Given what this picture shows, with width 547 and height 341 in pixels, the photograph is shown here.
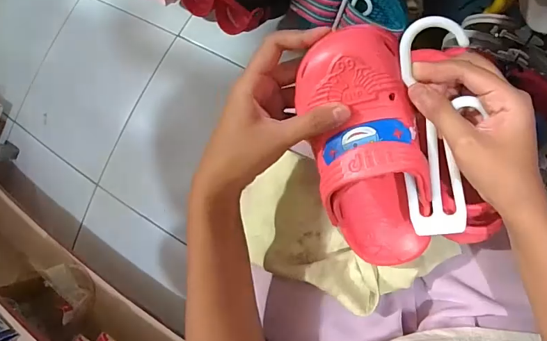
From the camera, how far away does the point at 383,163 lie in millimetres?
260

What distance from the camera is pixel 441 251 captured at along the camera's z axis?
1.201ft

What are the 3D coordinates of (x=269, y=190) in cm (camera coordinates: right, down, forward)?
(-0.3, 1.9, 39.8)

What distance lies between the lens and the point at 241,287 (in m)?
0.321

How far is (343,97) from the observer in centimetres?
27.5

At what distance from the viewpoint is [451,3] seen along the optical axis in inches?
25.70

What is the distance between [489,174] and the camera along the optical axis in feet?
0.785

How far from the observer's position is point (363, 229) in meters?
0.332

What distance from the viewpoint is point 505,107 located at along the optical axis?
23.3 centimetres

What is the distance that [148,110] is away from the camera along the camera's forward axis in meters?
0.997
